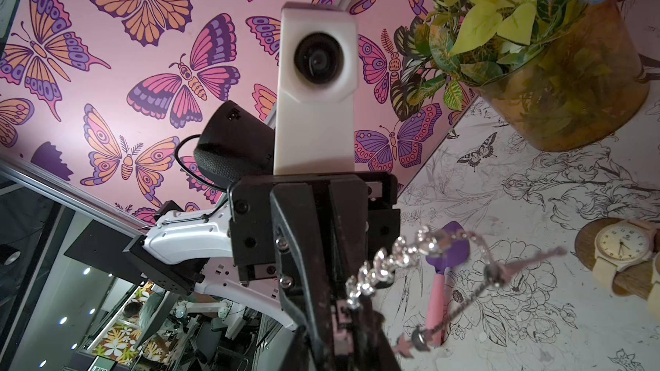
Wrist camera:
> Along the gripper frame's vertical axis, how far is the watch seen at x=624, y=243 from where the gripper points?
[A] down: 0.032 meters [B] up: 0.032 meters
A
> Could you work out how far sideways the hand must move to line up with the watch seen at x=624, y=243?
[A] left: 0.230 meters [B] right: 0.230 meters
B
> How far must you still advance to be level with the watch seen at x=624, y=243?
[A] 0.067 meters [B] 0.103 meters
B
